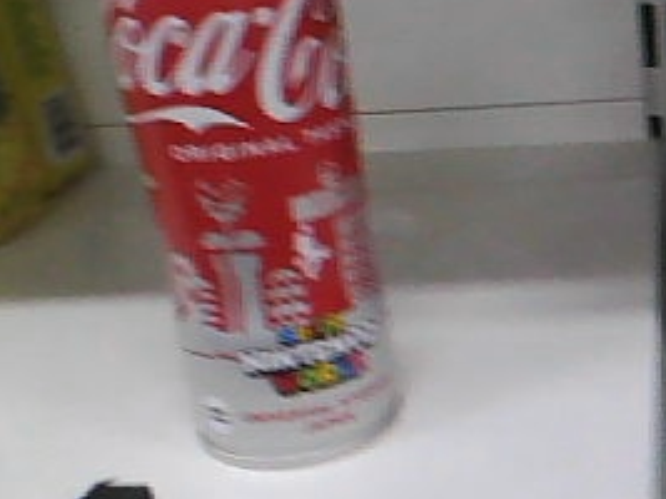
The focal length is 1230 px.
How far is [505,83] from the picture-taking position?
55.5 cm

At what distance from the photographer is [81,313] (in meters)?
0.43

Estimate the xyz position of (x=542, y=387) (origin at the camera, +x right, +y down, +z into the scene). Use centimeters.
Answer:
(5.5, 3.7, 32.1)

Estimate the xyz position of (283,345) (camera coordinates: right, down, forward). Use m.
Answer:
(-0.011, 0.022, 0.290)

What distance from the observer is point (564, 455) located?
0.29m

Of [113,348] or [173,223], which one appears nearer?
[173,223]

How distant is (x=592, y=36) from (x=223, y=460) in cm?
30.5

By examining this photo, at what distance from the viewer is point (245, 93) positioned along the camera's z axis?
271mm

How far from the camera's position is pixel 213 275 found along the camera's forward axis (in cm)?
28.9

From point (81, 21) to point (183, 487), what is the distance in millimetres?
341

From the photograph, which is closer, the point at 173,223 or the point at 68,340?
the point at 173,223

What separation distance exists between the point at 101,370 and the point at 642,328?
6.31 inches

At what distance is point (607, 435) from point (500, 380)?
0.144 feet

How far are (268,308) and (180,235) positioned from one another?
26 mm

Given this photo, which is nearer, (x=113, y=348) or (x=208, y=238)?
(x=208, y=238)

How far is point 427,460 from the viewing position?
0.967 feet

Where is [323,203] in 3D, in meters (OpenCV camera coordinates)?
(-0.002, -0.011, 0.285)

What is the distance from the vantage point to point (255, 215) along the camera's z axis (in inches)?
11.05

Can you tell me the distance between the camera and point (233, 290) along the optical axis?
28.8cm

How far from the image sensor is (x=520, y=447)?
293 mm

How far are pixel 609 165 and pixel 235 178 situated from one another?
274 millimetres
